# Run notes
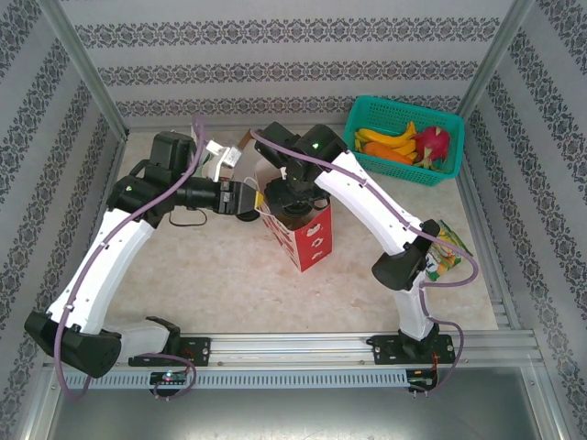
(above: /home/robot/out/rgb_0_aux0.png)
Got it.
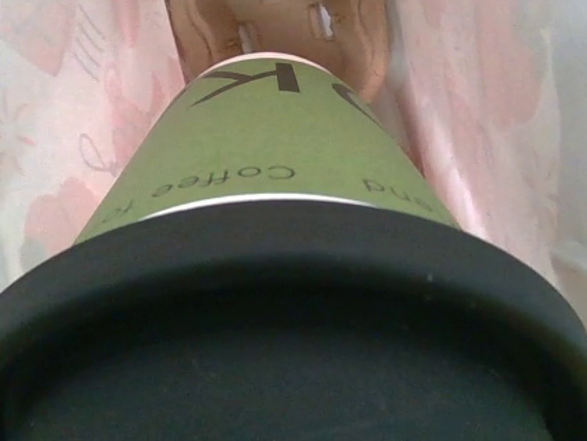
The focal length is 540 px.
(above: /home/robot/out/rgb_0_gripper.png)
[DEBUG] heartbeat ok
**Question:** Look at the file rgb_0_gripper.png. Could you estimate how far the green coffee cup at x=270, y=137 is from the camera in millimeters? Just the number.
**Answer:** 78

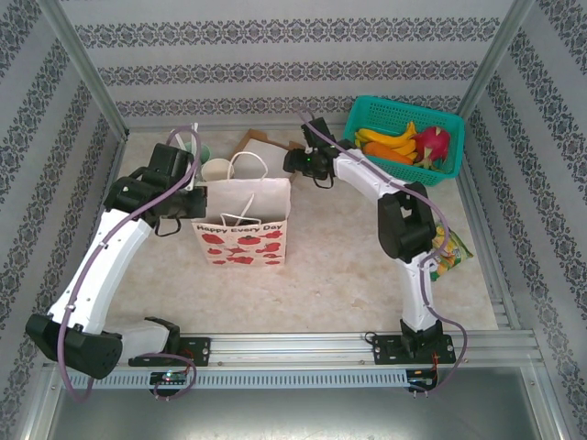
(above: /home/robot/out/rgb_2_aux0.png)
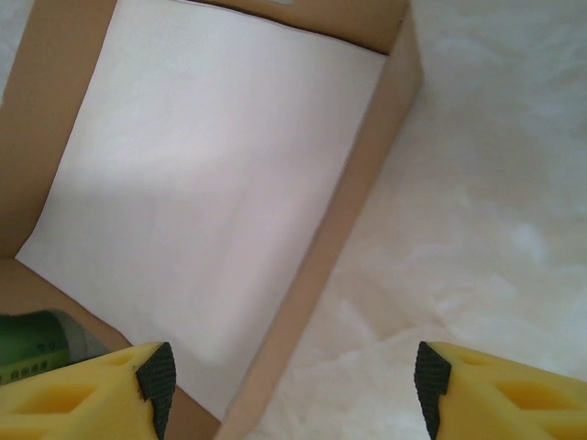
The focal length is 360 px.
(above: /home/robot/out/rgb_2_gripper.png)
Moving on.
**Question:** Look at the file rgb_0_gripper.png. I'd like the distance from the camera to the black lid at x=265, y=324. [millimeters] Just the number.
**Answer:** 53

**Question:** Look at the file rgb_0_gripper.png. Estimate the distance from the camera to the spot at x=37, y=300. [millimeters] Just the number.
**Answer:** 52

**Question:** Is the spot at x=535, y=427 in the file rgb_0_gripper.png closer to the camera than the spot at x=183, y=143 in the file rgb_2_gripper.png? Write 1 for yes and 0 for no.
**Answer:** 1

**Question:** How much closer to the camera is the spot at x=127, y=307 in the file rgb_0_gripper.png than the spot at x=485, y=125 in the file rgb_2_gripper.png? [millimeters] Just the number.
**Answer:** 108

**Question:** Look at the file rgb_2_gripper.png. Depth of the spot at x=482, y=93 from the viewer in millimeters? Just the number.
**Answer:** 162

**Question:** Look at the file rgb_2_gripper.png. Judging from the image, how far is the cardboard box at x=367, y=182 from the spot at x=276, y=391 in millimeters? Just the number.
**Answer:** 121

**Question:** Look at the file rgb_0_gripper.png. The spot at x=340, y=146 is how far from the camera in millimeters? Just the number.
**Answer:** 79

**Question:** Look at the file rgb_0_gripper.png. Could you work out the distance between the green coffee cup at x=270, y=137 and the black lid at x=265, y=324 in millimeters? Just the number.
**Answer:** 34

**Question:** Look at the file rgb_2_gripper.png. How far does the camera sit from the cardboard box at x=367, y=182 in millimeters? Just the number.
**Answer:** 163

